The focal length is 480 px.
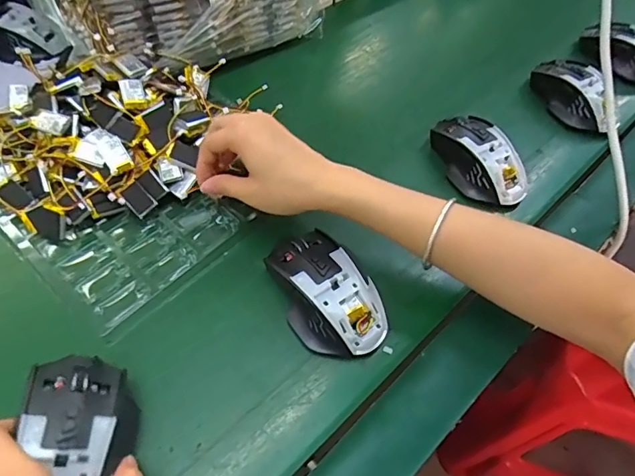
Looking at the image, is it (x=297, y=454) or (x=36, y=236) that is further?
(x=36, y=236)

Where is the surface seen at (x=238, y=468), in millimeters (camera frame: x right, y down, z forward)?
(-53, 157, 324)

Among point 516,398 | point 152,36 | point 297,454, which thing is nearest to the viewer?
point 297,454

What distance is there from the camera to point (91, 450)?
11.26 inches

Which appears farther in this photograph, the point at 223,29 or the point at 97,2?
the point at 223,29

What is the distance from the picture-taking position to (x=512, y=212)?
1.559 feet

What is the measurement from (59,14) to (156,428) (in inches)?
16.40

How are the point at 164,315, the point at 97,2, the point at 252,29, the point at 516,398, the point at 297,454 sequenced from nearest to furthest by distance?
the point at 297,454 < the point at 164,315 < the point at 97,2 < the point at 252,29 < the point at 516,398

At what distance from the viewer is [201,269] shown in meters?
0.410

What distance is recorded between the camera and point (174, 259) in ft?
1.352

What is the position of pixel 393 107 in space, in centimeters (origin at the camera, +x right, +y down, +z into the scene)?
(10.7, -18.4, 67.7)

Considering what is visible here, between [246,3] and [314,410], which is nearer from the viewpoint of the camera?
[314,410]

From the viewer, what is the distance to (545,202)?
0.486m

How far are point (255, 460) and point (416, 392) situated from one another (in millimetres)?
125

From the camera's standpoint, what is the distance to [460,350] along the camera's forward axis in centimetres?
37.7

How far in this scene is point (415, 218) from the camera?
1.153 ft

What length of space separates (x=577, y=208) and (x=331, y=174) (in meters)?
0.265

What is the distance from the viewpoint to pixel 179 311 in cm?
39.0

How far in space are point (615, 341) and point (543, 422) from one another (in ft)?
1.908

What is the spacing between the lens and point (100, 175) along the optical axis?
1.364ft

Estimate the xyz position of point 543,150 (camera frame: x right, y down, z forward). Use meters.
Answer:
(0.251, -0.097, 0.529)

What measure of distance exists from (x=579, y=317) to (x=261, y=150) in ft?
0.838

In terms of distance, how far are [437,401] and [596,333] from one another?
0.389 feet
